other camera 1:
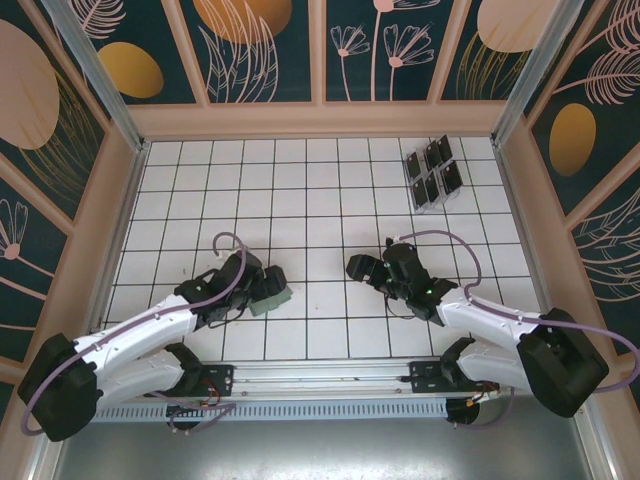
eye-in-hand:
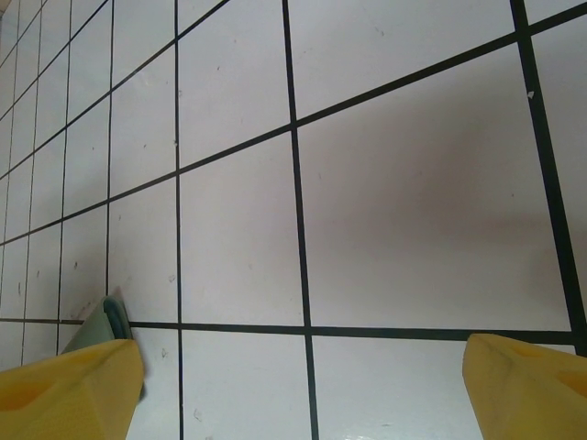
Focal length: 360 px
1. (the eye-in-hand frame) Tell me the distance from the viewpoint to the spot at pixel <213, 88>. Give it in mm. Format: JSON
{"value_mm": 226}
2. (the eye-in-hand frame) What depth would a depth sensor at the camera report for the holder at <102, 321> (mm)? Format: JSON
{"value_mm": 257}
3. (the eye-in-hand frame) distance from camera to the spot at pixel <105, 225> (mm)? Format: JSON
{"value_mm": 301}
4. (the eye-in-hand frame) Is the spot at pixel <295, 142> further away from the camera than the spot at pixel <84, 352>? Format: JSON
{"value": true}
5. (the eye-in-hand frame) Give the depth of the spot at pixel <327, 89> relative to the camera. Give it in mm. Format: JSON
{"value_mm": 171}
